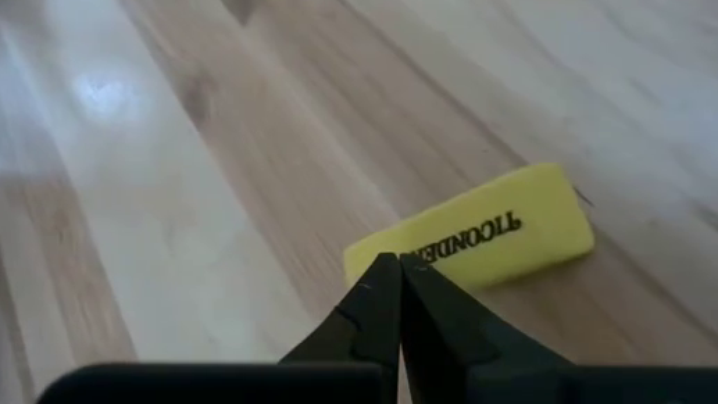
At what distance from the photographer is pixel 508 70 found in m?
0.114

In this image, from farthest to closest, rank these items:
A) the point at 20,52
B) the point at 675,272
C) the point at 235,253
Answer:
the point at 20,52, the point at 235,253, the point at 675,272

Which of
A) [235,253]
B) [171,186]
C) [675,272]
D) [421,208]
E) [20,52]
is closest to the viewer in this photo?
[675,272]

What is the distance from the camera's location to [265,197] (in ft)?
0.516

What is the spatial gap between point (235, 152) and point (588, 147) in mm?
119

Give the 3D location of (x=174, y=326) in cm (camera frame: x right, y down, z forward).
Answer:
(-7.4, 5.0, 17.9)

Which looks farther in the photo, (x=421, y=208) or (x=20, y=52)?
(x=20, y=52)

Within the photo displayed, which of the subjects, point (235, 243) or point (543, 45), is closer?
point (543, 45)

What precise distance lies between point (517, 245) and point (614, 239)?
0.066 feet

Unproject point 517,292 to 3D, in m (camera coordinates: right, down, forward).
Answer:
(0.038, 0.022, 0.108)

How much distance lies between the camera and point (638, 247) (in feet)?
0.311

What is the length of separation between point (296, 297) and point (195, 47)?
117mm

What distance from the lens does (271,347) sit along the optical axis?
14.9 centimetres

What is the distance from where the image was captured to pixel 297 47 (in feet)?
0.509

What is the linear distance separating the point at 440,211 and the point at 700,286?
0.181 feet

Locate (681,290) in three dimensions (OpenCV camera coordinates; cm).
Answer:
(6.4, 1.8, 9.0)

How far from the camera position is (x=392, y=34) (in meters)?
0.134

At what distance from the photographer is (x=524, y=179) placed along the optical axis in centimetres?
10.5

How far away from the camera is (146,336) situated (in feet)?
0.619

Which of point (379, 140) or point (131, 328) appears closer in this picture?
point (379, 140)

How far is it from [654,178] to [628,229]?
1.2cm

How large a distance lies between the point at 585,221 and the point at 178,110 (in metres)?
0.163

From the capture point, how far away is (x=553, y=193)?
4.00 inches
